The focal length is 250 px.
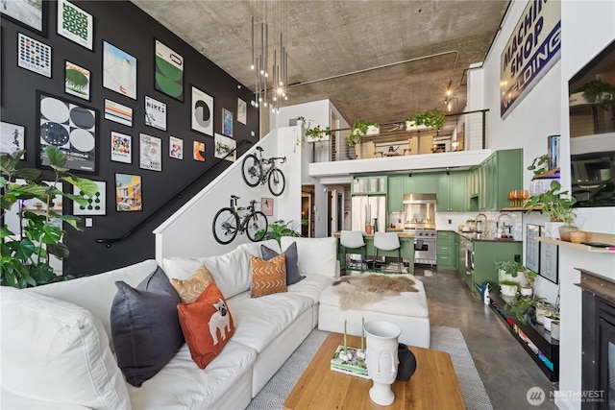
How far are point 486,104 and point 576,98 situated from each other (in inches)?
173

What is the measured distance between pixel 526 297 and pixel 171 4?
21.1 ft

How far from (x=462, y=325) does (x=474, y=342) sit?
1.33 ft

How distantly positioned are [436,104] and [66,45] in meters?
7.91

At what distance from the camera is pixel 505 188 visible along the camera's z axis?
3.83 meters

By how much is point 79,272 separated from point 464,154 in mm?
6661

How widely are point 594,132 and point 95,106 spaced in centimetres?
474

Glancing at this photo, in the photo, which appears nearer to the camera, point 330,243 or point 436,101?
point 330,243

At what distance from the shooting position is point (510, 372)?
2166 millimetres

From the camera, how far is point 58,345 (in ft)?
2.85

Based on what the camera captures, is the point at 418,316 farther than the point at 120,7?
No

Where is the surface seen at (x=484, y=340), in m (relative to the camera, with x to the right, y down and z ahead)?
(1.90, 1.45, 2.69)

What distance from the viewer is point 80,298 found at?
4.71 ft

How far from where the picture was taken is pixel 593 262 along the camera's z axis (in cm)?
151

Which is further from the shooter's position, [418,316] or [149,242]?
[149,242]

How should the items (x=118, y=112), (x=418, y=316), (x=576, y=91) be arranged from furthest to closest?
(x=118, y=112) → (x=418, y=316) → (x=576, y=91)

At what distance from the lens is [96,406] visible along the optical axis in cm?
93

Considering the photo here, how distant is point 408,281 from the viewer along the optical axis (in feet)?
9.64

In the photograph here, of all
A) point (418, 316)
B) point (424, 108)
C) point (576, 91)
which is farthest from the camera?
point (424, 108)

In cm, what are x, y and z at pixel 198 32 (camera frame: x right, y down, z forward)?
(-192, -305, 442)

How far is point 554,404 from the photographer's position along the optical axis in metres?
1.81

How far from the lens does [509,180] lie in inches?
150

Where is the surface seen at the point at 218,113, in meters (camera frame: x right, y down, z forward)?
(-1.89, -1.95, 5.34)
